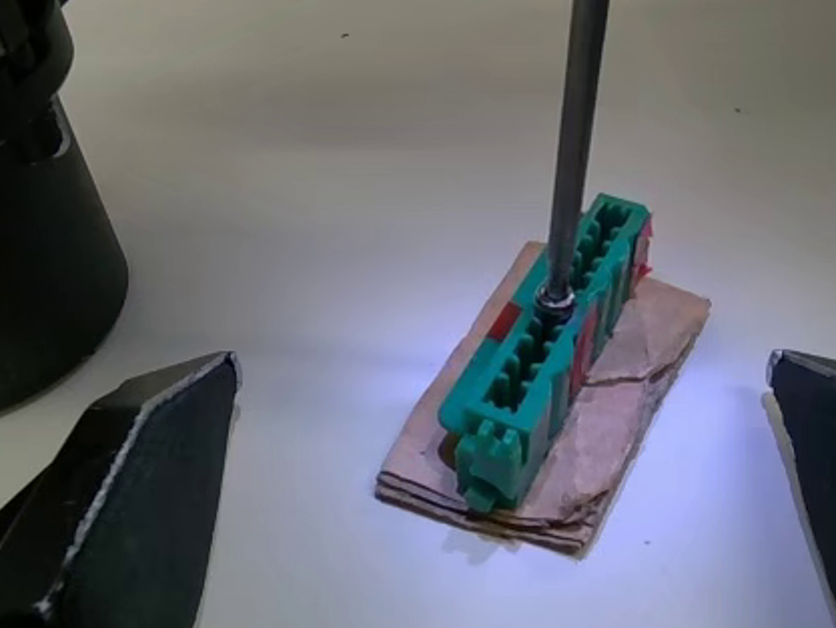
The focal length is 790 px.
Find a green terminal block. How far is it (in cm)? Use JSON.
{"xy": [506, 412], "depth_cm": 8.9}
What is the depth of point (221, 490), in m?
0.10
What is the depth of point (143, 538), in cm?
7.4
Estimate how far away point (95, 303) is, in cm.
11.3
